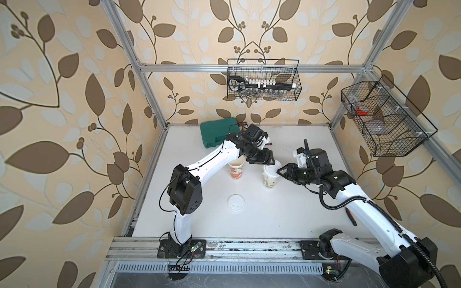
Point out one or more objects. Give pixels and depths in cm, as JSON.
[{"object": "clear plastic lid", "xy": [236, 203], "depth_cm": 87.7}, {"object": "black handled scissors", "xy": [236, 83], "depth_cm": 86.2}, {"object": "red object in basket", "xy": [363, 110], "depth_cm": 82.7}]
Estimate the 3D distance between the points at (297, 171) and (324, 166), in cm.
11.6
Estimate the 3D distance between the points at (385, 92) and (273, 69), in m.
0.51
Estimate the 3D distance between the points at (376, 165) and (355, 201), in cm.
55.9
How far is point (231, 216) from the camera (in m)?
0.86
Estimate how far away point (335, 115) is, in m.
1.20
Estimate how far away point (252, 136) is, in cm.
66.4
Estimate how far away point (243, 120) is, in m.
1.25
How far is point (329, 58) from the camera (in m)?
0.92
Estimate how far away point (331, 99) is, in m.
1.11
